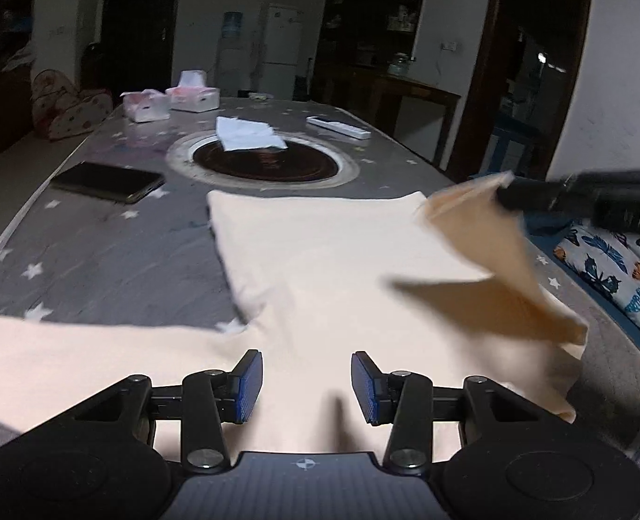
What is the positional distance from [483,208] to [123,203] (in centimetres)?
36.5

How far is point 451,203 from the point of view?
0.222m

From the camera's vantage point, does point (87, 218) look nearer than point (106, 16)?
Yes

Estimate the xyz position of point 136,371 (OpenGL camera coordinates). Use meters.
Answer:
(-0.108, -0.065, -0.177)

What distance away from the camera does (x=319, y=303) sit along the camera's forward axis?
0.259 m

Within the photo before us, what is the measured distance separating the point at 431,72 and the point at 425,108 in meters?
0.336

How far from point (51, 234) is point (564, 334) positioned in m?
0.518

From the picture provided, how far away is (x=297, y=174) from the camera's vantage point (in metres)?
0.509

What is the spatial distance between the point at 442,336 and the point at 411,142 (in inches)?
119.75

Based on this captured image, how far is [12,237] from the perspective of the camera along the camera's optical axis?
0.264m

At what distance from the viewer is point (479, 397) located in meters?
0.081

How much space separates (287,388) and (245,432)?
1.45 inches

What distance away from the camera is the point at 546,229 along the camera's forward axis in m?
1.335

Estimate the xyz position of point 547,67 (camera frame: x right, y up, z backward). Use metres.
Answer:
(2.595, 2.213, -2.870)

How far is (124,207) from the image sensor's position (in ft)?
1.135

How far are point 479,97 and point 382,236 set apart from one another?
246.3cm

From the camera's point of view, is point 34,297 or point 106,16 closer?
point 34,297

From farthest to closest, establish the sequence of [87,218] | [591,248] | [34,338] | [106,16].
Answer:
[106,16] → [591,248] → [87,218] → [34,338]

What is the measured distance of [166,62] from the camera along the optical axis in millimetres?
3816

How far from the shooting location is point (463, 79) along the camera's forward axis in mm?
2262

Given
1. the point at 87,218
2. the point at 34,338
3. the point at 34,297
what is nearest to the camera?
the point at 34,338

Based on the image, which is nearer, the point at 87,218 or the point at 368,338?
the point at 368,338

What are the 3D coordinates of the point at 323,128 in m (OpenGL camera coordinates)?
(0.010, 0.313, -0.785)
